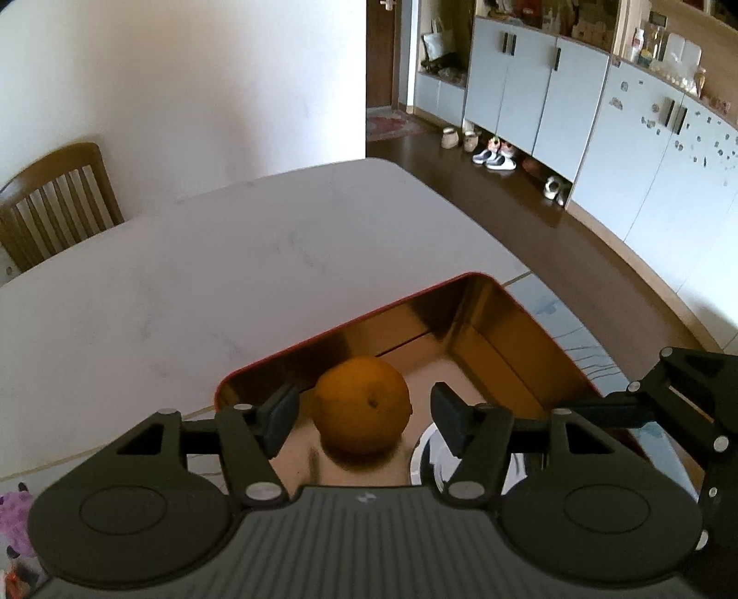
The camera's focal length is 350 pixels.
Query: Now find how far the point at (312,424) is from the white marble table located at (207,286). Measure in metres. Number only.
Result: 0.164
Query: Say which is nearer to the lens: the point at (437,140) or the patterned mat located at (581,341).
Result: patterned mat located at (581,341)
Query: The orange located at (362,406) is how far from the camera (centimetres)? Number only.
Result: 16.3
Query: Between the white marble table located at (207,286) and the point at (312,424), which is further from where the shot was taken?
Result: white marble table located at (207,286)
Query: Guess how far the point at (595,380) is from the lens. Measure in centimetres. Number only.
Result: 23.0
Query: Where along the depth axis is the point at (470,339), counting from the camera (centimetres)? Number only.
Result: 24.6
